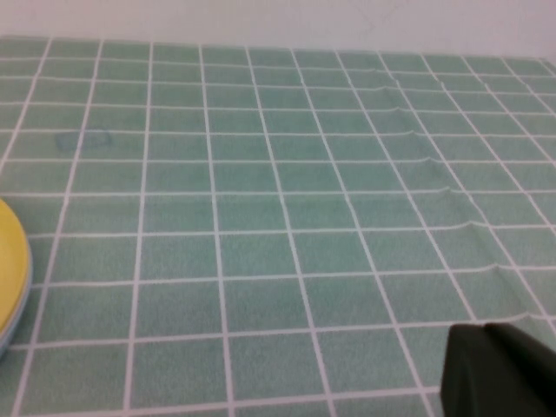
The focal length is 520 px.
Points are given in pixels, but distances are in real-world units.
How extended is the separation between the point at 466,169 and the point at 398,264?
0.133 metres

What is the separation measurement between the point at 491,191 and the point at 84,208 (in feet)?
0.975

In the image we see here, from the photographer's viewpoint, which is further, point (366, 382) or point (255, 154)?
point (255, 154)

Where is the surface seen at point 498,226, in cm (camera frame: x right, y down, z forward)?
(16.2, 0.9, 37.9)

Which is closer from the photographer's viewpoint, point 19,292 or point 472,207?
point 19,292

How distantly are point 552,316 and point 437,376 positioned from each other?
0.098 m

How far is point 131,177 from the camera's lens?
36.5 cm

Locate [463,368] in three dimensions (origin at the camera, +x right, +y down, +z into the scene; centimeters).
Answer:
(3.5, 2.9, 9.8)

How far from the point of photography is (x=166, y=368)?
264 mm

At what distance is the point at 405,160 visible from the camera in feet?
1.381

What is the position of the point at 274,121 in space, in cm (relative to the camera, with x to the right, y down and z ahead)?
(0.2, -7.8, 43.6)

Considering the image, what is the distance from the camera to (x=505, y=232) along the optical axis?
1.229ft

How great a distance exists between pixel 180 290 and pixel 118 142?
14.7cm

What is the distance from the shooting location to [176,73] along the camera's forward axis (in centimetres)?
47.2

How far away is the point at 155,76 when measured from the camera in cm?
46.4

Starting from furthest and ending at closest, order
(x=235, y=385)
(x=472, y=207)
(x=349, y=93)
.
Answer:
(x=349, y=93), (x=472, y=207), (x=235, y=385)

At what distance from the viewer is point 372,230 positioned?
1.170ft

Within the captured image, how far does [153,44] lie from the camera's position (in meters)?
0.504

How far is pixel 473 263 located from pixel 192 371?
197 mm

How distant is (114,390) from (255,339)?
0.246ft

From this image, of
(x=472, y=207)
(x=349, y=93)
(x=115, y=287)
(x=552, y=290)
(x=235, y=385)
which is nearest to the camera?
(x=235, y=385)

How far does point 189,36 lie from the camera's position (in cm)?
51.1

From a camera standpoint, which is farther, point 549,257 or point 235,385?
point 549,257
